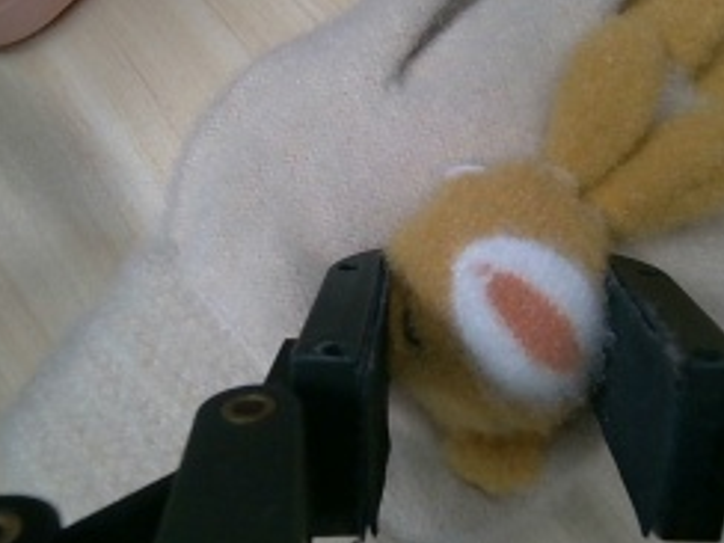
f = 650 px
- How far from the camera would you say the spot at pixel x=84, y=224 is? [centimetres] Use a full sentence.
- The spot at pixel x=84, y=224 sits 16.8 centimetres from the camera.
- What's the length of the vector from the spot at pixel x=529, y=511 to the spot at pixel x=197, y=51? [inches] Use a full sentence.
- The spot at pixel x=197, y=51 lies at a distance from the spot at pixel x=529, y=511 of about 5.3 inches.
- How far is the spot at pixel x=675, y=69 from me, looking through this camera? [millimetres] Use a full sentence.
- From the lens, the spot at pixel x=675, y=69 is about 89 millimetres away.
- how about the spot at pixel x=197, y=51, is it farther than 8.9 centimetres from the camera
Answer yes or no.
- yes
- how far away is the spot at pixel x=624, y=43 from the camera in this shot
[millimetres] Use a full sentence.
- In camera coordinates, the spot at pixel x=624, y=43 has a depth of 87 millimetres.
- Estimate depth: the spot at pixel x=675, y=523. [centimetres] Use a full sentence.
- From where the picture was taken, the spot at pixel x=675, y=523 is about 6.9 centimetres away.
